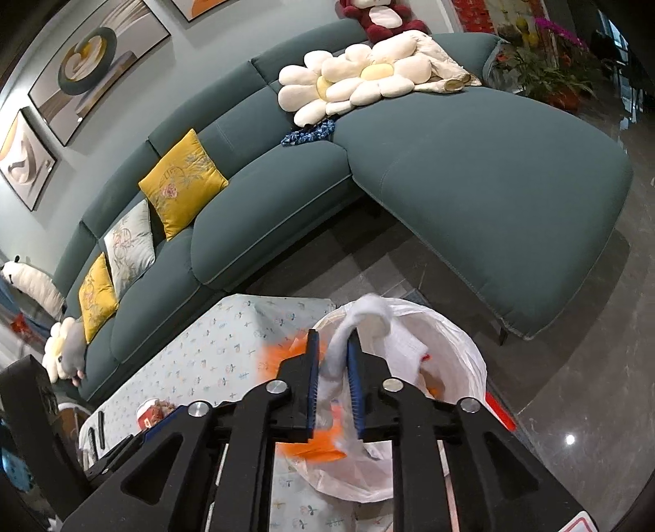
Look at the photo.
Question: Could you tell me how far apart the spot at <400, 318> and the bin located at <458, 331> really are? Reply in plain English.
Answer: Approximately 0.079 metres.

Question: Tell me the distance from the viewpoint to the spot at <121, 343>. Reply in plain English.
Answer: 0.879 metres from the camera.

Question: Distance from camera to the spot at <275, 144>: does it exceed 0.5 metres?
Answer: yes

